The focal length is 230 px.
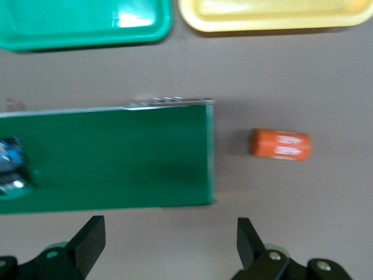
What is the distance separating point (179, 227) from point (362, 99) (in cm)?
38.1

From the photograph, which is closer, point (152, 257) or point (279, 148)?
point (279, 148)

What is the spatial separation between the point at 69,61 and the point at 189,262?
1.407ft

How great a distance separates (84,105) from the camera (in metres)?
0.357

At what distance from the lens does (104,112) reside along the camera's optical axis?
0.290 meters

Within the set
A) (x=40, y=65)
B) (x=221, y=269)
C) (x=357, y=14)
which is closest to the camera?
(x=357, y=14)

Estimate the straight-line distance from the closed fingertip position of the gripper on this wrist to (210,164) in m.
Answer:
0.164

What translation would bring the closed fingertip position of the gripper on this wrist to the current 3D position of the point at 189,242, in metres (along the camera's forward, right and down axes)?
(0.279, 0.014, 0.140)

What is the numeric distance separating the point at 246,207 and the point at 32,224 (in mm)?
406

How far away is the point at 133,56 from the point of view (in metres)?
0.335

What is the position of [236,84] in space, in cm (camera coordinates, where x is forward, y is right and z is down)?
(34.9, 7.6, -8.8)

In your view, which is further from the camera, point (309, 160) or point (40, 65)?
point (309, 160)

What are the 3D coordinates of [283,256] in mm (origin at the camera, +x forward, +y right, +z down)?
(103, 44, 54)

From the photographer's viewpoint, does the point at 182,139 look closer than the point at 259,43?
Yes

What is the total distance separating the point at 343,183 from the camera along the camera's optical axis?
0.405 metres

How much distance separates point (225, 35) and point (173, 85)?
0.344ft

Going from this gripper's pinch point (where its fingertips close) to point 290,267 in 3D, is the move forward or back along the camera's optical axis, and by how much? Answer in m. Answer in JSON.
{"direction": "back", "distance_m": 0.064}

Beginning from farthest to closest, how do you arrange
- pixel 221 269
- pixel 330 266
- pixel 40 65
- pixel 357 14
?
pixel 221 269, pixel 40 65, pixel 357 14, pixel 330 266

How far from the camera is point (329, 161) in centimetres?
39.1

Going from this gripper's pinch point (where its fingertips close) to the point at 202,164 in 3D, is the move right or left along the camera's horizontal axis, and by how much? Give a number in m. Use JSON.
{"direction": "right", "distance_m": 0.031}

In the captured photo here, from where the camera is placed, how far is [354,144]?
0.381m

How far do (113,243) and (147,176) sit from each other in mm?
215

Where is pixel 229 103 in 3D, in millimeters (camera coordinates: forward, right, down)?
(358, 66, -59)

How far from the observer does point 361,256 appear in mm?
457

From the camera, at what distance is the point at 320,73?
34.4cm

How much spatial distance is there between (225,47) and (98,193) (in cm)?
28.2

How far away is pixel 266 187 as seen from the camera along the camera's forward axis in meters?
0.406
